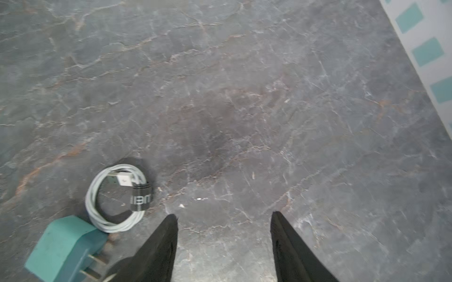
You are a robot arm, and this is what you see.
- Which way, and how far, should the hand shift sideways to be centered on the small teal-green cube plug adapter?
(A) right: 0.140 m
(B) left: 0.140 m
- B
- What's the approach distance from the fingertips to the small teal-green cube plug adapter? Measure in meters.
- 0.015 m.
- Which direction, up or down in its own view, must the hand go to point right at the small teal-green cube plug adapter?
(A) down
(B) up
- A
